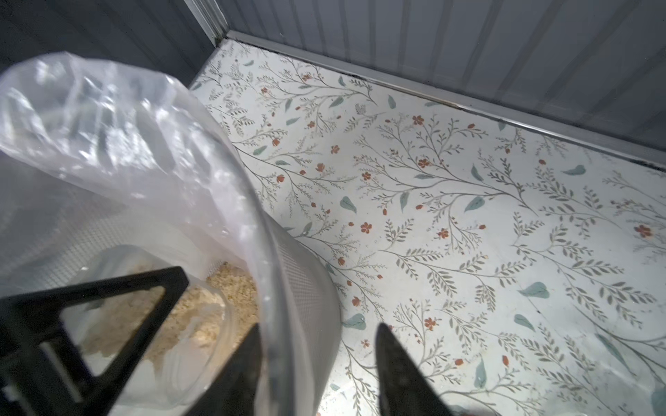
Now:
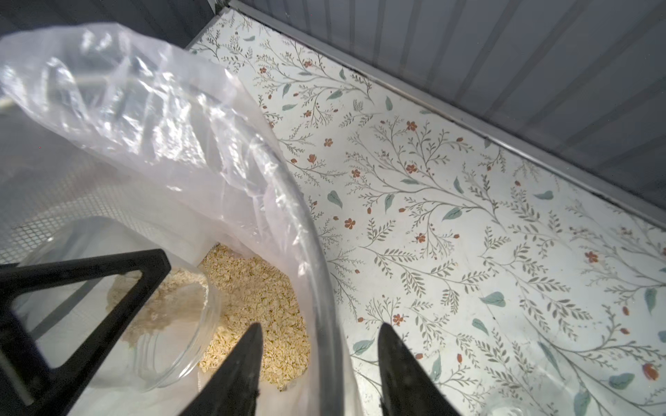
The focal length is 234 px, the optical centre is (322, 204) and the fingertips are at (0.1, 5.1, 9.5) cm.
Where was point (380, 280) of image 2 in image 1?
[405, 283]
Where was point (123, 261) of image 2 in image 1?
[147, 277]
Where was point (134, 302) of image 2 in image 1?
[160, 313]
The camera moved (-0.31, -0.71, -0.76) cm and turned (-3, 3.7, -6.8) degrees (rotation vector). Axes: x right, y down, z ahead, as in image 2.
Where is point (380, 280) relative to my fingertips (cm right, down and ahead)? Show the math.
In image 1: (405, 283)
Lens distortion: small
Without the rotation = (405, 283) rotated by (3, -3.7, 6.8) degrees = (378, 276)
Disparity in y = 276 - 280 = -4 px, too small to triangulate
Estimated depth ≈ 34.2 cm
Right of the camera ≈ 8.4 cm
Down from the camera ≈ 10.4 cm
Offset = (right, down, depth) - fingertips = (8.4, 10.4, 34.2) - (0.1, 5.1, 9.5) = (8.3, 5.3, 24.7) cm
If I closed now, would that point be between the fingertips? no
